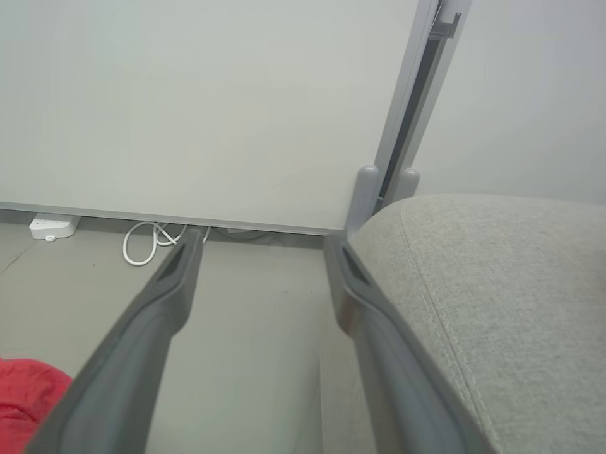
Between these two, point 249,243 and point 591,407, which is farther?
point 249,243

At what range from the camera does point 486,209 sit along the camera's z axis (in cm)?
30.7

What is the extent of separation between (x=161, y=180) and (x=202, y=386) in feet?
1.332

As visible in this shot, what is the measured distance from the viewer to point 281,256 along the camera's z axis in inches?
28.82

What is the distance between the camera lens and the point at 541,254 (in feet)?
0.805

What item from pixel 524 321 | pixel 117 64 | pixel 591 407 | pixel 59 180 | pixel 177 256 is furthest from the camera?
pixel 59 180

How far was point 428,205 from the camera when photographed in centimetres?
32.5

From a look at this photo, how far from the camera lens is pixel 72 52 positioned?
46.6cm

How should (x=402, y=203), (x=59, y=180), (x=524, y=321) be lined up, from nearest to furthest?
(x=524, y=321) < (x=402, y=203) < (x=59, y=180)

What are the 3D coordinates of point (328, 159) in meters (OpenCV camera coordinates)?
(0.048, -0.131, 0.608)

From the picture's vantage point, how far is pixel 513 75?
1.743ft

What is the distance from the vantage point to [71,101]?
0.513 metres

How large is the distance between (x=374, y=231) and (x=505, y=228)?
0.111m

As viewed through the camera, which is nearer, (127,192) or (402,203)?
(402,203)

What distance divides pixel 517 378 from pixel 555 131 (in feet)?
1.961

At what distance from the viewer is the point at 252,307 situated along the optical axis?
0.603 meters

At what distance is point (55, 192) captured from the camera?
24.52 inches

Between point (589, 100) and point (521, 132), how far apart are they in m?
0.111

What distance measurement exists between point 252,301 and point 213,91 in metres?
0.403

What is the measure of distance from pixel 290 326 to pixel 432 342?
1.340 ft

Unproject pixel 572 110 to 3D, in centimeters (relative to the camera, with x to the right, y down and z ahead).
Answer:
(46.6, -20.2, 56.8)

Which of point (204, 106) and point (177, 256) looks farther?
point (204, 106)

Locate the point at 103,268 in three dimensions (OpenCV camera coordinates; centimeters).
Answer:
(-43.2, 9.2, 62.0)
